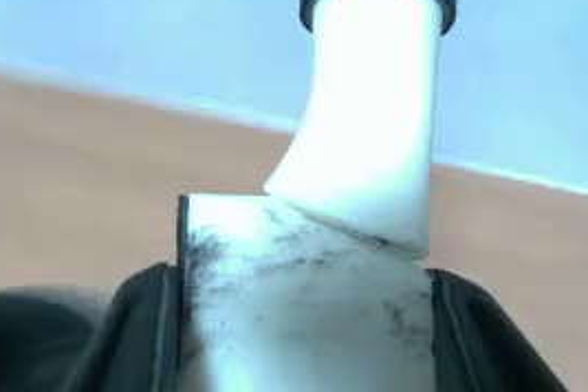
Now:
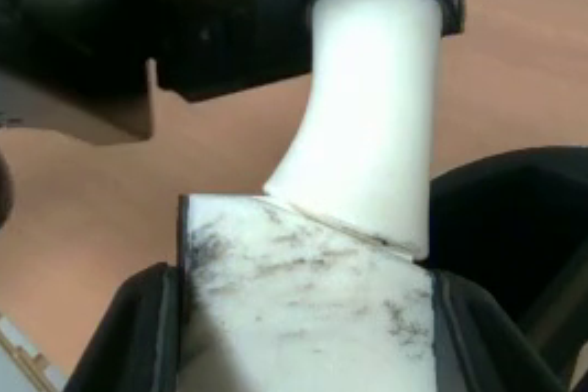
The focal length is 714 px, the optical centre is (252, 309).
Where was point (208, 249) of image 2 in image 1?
moved
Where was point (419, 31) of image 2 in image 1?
moved
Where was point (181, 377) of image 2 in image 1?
moved
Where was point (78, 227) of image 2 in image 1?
out of view
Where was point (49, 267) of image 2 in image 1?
out of view
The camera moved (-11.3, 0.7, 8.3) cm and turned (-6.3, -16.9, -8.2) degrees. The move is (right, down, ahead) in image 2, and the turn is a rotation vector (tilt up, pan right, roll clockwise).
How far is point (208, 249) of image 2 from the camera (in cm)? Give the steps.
Same point in image 1: it moved, so can't triangulate
Estimated depth ≈ 13.2 cm
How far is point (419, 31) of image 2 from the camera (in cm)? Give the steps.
Same point in image 1: it moved, so can't triangulate
Estimated depth ≈ 14.2 cm
